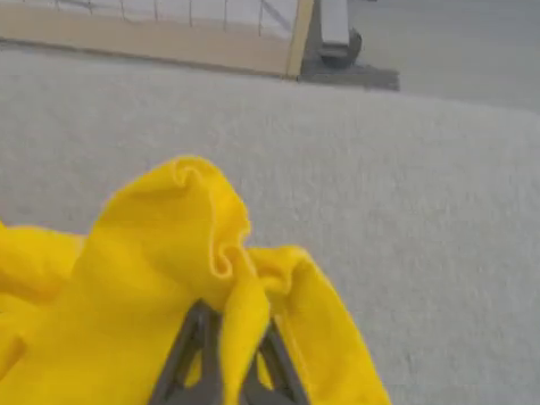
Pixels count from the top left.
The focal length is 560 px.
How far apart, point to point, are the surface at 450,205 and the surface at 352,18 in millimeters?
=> approx. 752 millimetres
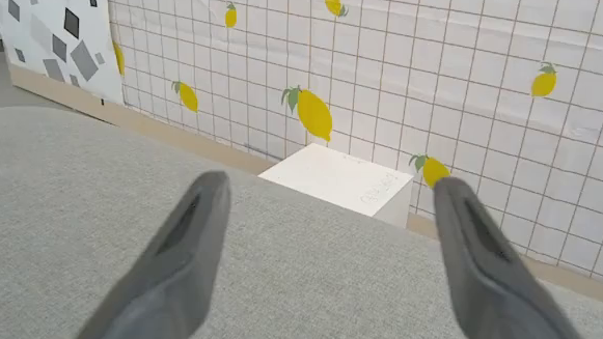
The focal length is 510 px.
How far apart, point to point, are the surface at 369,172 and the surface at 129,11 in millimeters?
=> approx. 684 millimetres
